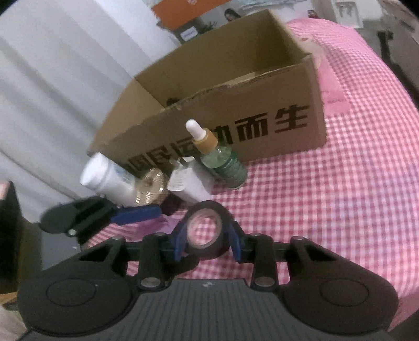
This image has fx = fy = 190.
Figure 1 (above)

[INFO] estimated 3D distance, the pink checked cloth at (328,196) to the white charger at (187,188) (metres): 0.141
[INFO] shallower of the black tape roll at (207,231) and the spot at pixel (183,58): black tape roll at (207,231)
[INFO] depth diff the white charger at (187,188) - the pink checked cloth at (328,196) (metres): 0.045
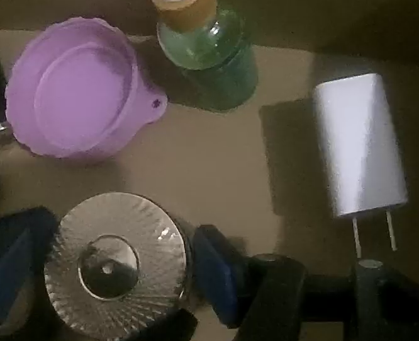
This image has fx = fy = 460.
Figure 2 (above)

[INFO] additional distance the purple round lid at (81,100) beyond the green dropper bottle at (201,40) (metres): 0.061
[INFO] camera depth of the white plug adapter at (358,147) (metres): 0.154
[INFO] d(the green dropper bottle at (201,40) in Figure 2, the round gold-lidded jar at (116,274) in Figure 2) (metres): 0.084
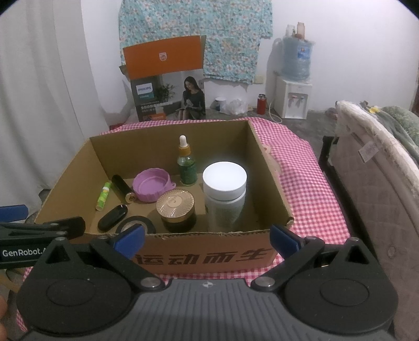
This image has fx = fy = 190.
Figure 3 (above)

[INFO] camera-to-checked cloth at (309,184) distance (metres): 0.335
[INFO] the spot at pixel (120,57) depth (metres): 1.391
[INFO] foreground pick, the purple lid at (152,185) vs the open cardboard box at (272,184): open cardboard box
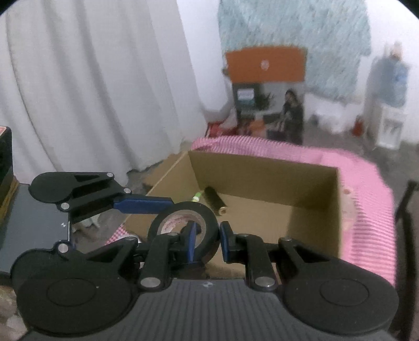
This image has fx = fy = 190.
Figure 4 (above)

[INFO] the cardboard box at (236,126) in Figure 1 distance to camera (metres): 0.178
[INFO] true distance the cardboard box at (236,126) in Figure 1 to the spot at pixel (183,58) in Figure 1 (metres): 0.233
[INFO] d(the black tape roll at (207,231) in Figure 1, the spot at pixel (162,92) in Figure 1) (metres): 0.314
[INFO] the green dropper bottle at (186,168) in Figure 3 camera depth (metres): 0.336
